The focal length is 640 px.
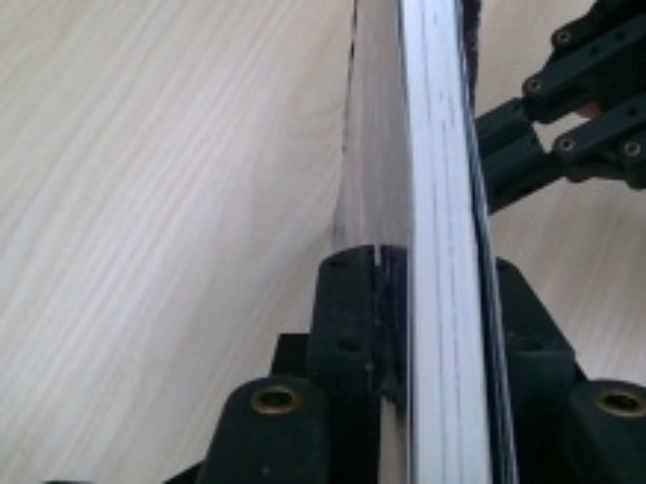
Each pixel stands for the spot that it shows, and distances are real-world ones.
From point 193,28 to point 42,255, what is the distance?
161mm

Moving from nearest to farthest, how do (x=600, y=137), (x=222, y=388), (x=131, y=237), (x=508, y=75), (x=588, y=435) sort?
(x=588, y=435)
(x=600, y=137)
(x=222, y=388)
(x=131, y=237)
(x=508, y=75)

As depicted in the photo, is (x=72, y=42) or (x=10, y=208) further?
(x=72, y=42)

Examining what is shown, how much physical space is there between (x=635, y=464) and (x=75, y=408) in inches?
11.99

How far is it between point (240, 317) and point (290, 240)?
0.161ft

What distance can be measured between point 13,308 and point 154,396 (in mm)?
89

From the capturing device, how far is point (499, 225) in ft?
1.132

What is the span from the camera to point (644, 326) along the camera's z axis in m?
0.323

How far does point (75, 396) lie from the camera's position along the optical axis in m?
0.320

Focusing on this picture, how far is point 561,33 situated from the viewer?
0.251 meters

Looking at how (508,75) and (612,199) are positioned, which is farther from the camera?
(508,75)

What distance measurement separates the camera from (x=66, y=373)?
324 mm

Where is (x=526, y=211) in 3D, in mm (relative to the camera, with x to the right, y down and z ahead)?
(112, -17, 348)

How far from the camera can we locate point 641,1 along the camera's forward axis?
233mm

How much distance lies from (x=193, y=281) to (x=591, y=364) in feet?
0.689

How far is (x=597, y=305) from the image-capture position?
328 mm

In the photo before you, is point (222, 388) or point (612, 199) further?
point (612, 199)

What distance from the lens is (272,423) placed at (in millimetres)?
70

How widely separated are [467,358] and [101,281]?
0.303 meters

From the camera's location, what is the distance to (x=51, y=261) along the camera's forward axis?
1.134ft

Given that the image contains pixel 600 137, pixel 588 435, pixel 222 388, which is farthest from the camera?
pixel 222 388

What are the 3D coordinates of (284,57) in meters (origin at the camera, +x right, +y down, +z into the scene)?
(-0.022, -0.109, 0.388)

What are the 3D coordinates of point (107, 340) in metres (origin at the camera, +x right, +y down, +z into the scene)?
(-0.109, 0.050, 0.329)
